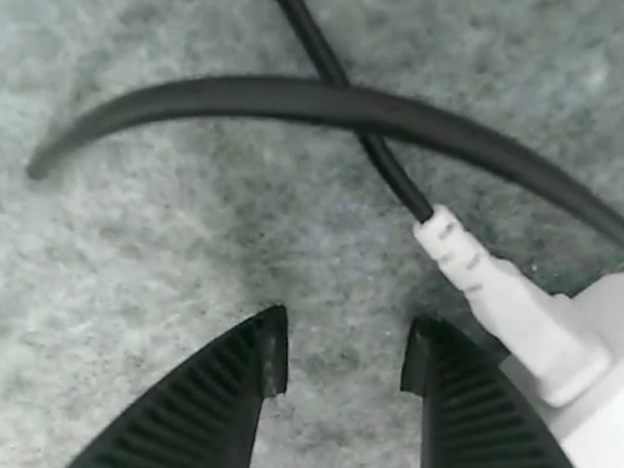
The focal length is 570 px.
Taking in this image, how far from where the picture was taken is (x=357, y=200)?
0.11 metres

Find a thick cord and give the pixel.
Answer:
(175,99)

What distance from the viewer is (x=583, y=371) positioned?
0.10 m

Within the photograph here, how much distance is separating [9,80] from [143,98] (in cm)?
4.7

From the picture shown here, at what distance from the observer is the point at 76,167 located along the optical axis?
109mm

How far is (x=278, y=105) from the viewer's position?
0.06 m

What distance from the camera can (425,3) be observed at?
9.1 centimetres

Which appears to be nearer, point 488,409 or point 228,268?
point 488,409

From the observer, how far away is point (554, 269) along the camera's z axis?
11.7 cm

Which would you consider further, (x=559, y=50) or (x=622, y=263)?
(x=622, y=263)

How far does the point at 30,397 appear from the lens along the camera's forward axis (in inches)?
5.67

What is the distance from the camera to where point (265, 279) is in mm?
121

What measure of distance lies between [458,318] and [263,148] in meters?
0.06

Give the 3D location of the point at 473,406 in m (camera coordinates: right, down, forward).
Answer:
(0.027, 0.029, 0.095)

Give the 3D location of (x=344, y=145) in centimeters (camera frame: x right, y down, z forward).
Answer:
(0.6, -1.6, 10.5)

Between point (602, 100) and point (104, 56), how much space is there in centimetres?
8.7

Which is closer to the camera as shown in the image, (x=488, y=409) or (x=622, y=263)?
(x=488, y=409)

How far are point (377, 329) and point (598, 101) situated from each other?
0.207ft
